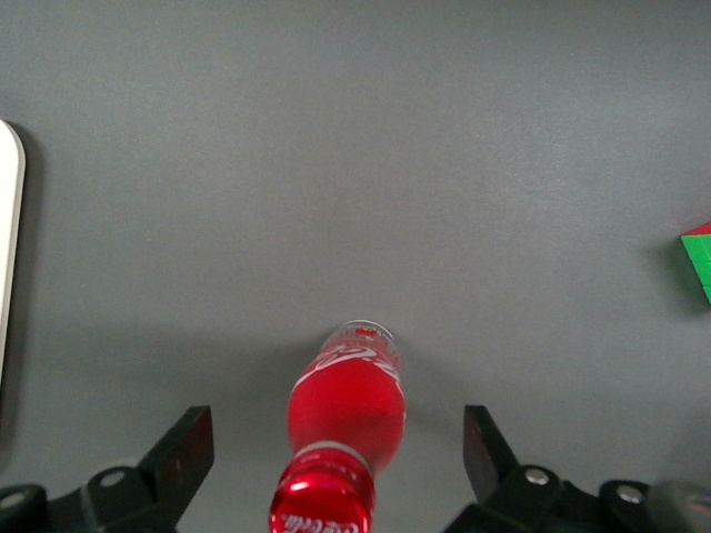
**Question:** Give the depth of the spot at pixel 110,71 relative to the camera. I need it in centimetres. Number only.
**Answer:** 29.8

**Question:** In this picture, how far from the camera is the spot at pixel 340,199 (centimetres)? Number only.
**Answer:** 29.5

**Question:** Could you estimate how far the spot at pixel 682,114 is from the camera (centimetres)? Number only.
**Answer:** 28.7

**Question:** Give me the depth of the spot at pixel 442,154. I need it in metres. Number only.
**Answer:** 0.292

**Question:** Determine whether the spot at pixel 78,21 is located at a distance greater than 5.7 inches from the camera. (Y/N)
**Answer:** Y

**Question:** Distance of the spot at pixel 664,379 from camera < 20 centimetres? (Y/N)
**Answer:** N

